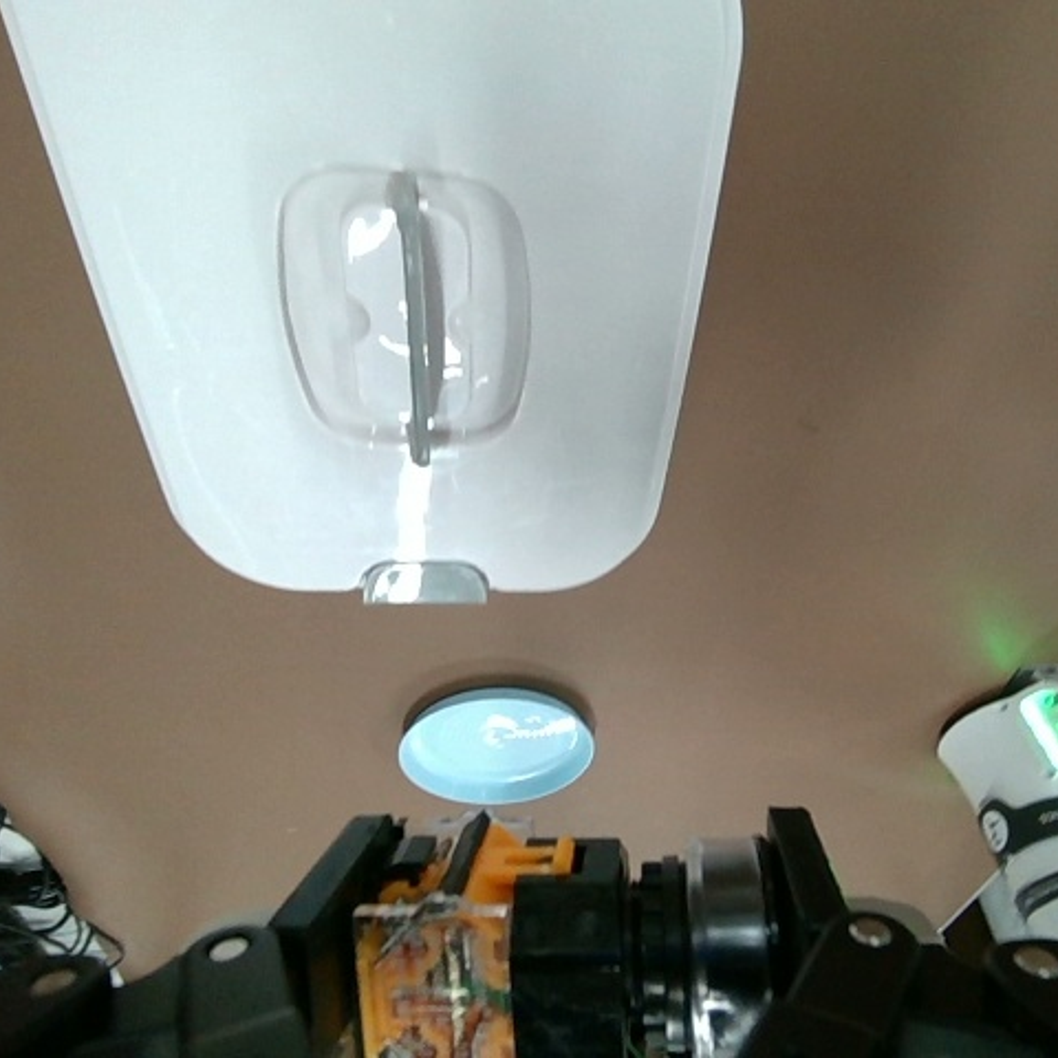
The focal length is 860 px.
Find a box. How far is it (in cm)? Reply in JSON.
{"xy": [565, 221], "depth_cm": 33.0}
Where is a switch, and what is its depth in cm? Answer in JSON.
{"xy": [501, 955], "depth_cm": 12.5}
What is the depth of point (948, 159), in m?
0.485
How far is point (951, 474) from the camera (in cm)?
65.3
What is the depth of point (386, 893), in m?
0.135
